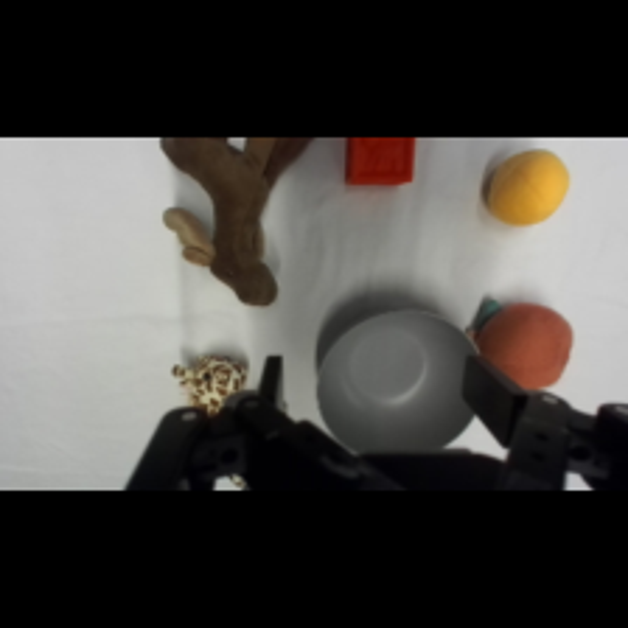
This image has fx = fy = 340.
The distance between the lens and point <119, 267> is 0.378 metres.
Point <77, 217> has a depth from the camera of 0.362 metres.
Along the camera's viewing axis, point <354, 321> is 0.400 metres out.
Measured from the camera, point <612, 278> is 0.390 metres away.
